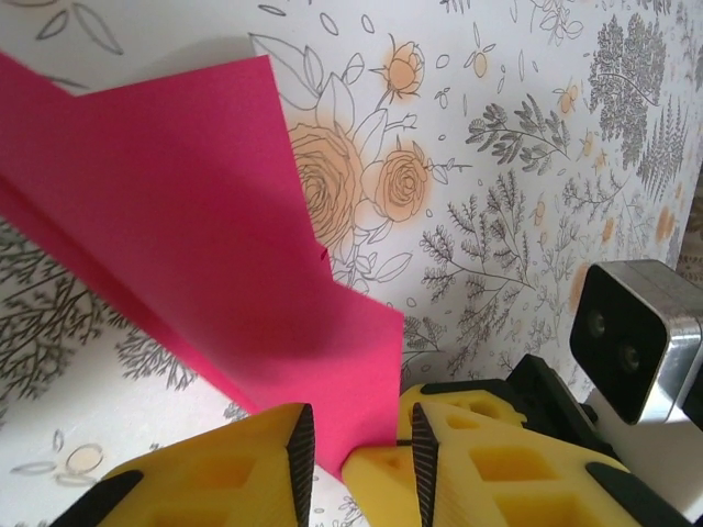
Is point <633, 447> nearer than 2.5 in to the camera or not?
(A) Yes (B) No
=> (B) No
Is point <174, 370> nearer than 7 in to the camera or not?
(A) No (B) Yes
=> (B) Yes
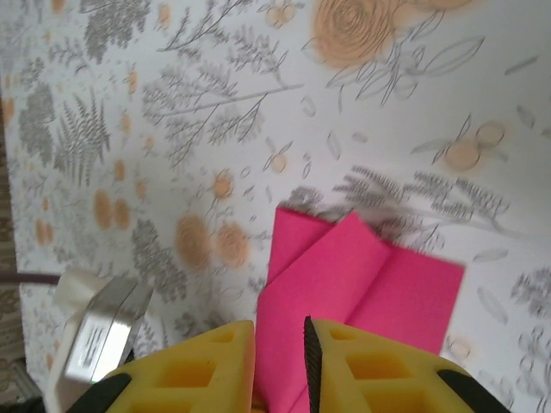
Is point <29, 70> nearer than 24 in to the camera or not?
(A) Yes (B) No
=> (A) Yes
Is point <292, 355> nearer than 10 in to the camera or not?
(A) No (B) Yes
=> (B) Yes
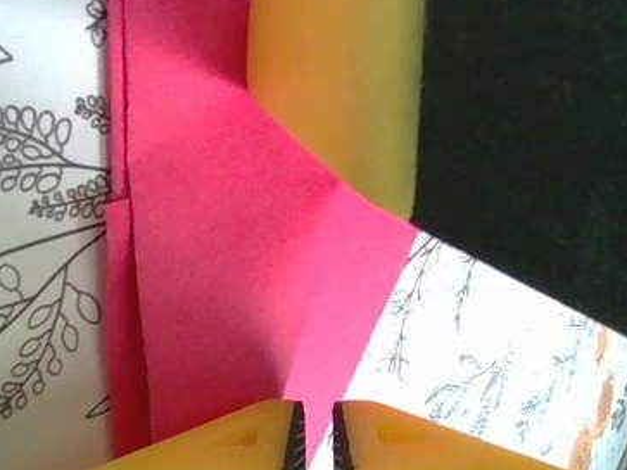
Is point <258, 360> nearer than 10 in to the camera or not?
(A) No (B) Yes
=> (B) Yes
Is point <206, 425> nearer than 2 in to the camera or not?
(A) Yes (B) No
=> (B) No
